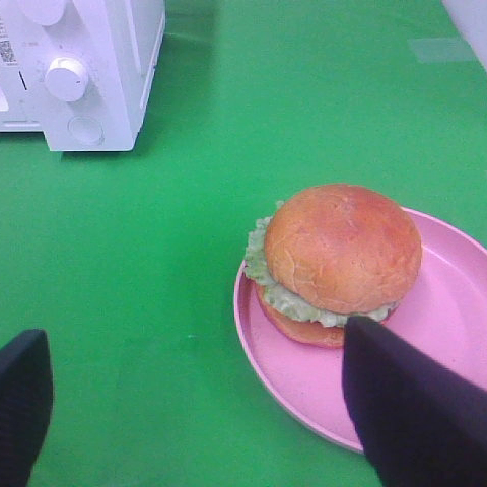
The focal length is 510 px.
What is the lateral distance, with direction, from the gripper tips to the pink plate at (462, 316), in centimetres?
Right by 21.4 centimetres.
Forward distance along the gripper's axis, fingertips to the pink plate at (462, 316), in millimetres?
Roughly 234 millimetres.
